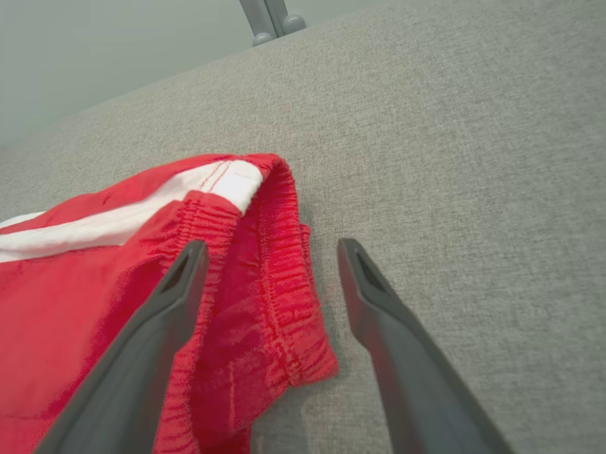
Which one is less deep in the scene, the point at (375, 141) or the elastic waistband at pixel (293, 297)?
elastic waistband at pixel (293, 297)
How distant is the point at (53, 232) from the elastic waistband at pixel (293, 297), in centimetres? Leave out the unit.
14.6
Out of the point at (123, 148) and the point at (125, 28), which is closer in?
point at (123, 148)
